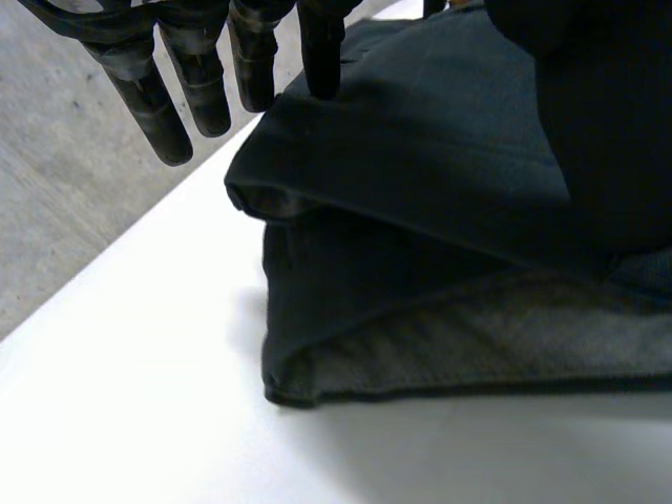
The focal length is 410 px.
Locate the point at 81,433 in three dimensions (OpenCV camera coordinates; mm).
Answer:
(-172, 119, 274)

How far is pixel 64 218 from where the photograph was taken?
512 mm

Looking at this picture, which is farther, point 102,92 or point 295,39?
point 295,39

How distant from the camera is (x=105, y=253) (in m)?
0.512

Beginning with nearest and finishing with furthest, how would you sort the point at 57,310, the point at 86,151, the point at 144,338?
the point at 144,338 < the point at 57,310 < the point at 86,151

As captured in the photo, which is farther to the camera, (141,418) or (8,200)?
(8,200)

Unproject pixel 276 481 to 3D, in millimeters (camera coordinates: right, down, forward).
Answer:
(-30, 113, 205)

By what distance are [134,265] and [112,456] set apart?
0.718 ft

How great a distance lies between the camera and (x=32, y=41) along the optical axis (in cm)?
47.5

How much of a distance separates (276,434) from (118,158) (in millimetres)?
469

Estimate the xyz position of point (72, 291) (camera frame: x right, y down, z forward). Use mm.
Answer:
(-298, 41, 462)

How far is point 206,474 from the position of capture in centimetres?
22.2

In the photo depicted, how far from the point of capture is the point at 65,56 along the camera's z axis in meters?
0.496

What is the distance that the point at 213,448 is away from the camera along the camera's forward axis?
0.759 feet

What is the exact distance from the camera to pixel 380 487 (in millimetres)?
187

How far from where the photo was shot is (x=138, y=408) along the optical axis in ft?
0.897

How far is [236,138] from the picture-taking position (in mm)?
615

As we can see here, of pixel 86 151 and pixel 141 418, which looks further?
pixel 86 151

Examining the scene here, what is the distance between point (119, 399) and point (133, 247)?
22.2cm

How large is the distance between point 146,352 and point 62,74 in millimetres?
395

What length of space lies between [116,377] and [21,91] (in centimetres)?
38.4

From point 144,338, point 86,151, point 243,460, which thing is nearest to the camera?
point 243,460

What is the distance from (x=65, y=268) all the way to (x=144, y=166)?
0.166m
